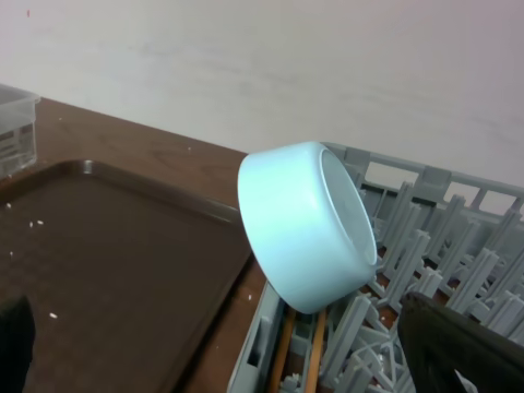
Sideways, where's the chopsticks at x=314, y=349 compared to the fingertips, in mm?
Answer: Right 69 millimeters
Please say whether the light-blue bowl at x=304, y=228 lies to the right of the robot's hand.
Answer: Yes
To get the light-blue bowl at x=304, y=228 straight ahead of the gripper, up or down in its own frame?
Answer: Down
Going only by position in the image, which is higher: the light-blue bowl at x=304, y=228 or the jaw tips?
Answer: The light-blue bowl at x=304, y=228
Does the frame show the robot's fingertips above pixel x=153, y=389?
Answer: Yes
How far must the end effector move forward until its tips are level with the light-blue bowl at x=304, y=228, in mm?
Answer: 101 millimeters
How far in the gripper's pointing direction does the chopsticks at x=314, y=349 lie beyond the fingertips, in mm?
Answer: 114 millimeters
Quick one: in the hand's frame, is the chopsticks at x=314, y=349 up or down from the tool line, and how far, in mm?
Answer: Down 137 millimeters
